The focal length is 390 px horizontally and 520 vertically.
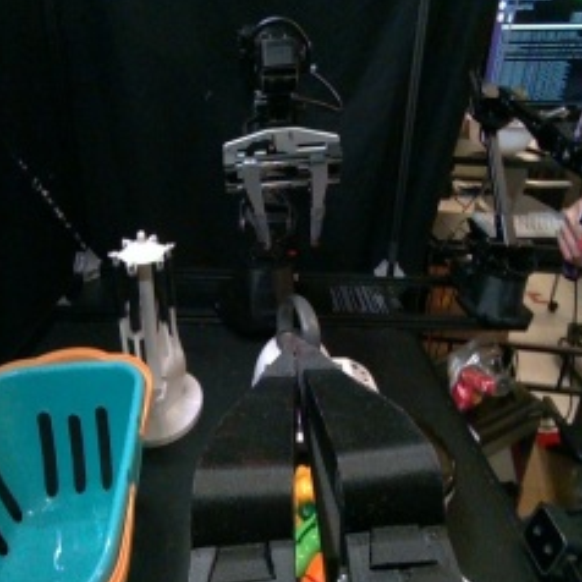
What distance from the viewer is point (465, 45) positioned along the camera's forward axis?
3.026 feet

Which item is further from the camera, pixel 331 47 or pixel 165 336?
pixel 331 47

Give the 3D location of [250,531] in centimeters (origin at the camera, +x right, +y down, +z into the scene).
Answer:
(-0.7, 3.3, 6.9)

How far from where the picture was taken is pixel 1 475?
1.353 ft

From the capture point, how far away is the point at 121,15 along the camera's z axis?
862 mm

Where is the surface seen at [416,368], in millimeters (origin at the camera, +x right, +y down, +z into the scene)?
(239, 110, 728)

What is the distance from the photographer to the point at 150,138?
0.94m

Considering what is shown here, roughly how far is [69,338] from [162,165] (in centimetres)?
39.4

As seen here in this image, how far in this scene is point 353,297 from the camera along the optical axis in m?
0.95

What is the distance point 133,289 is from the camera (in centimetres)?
51.4

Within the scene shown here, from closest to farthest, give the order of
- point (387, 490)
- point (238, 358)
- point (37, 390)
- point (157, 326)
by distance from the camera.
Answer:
1. point (387, 490)
2. point (37, 390)
3. point (157, 326)
4. point (238, 358)

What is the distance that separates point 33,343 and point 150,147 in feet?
1.43

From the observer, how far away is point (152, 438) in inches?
21.47

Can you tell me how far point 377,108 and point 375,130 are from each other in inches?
1.53

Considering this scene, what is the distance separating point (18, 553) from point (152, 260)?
292mm

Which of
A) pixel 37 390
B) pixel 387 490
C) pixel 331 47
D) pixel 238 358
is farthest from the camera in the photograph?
pixel 331 47

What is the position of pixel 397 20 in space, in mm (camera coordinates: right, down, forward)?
(249, -475, 903)

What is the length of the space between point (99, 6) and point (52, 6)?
9.2cm

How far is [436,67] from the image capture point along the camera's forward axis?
96.4 centimetres

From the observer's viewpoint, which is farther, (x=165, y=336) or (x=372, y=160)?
(x=372, y=160)

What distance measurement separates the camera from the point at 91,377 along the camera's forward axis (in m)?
0.44

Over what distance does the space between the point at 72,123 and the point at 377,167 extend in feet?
2.47

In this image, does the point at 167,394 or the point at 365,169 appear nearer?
the point at 167,394
